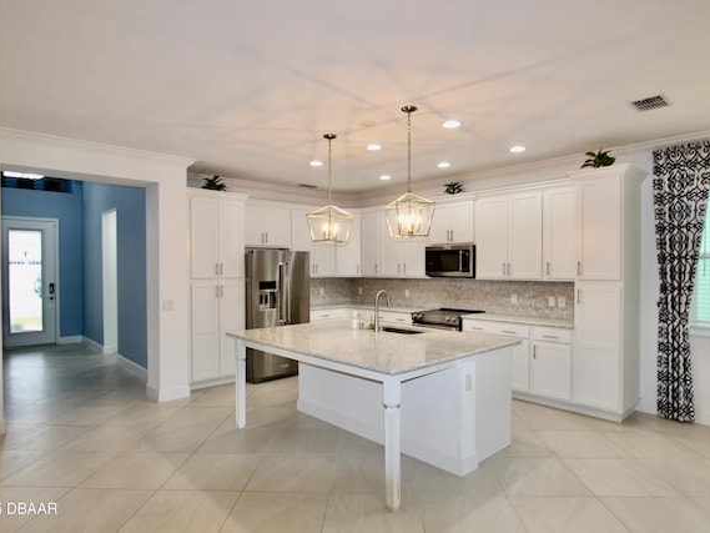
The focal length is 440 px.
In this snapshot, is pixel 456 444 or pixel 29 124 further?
pixel 29 124

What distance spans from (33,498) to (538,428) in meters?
3.99

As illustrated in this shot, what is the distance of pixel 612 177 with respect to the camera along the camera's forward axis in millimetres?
4188

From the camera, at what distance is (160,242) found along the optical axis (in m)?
4.86

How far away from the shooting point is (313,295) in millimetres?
7196

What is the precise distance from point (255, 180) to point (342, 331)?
3.18m

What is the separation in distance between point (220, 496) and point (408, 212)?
7.57ft

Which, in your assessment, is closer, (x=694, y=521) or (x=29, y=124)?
(x=694, y=521)

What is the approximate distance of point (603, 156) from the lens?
4.34 metres

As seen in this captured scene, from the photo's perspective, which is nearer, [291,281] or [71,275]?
[291,281]

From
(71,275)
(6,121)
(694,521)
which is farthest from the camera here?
(71,275)

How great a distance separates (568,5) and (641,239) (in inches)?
126

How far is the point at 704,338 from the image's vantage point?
4125mm

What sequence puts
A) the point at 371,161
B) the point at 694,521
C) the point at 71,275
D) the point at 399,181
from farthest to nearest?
the point at 71,275
the point at 399,181
the point at 371,161
the point at 694,521

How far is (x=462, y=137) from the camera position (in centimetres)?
417

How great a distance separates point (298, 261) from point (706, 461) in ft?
15.5

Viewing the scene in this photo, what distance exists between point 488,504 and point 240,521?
1533mm

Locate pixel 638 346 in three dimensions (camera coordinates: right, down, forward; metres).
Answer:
(2.90, 0.82, 4.46)

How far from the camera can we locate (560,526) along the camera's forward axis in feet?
8.27

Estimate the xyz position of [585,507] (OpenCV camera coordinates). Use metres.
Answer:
(1.44, 1.50, 2.72)

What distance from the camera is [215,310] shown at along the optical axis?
17.7 feet

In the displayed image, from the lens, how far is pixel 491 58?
2.56m

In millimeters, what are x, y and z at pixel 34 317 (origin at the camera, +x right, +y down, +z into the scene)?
(-6022, 961, 8179)
